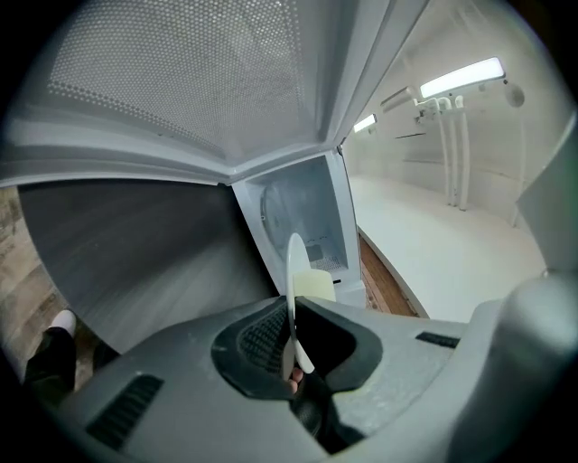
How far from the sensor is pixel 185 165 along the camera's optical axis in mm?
129

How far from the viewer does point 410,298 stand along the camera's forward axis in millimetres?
658

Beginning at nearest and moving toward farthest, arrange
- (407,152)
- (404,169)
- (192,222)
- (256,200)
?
(192,222) → (256,200) → (407,152) → (404,169)

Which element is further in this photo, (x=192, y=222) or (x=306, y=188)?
(x=306, y=188)

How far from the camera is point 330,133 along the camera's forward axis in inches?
6.52

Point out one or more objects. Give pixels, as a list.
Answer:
- plate [293,269]

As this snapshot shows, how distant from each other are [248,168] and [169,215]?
147 mm

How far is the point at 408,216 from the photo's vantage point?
51.00 inches

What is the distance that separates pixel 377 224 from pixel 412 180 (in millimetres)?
1867

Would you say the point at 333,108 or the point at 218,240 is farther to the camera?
the point at 218,240

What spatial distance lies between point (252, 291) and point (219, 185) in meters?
0.239

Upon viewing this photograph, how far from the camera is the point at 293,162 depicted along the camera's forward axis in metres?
0.256

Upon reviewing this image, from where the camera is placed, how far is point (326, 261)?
0.399 metres

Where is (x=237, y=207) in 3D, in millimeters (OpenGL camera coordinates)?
(-127, 53, -320)

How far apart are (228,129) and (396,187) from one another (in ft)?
10.002

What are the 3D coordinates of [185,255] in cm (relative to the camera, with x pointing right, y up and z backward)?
(-13.6, -3.4, -15.2)

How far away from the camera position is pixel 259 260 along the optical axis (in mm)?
359

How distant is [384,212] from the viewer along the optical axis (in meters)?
1.574
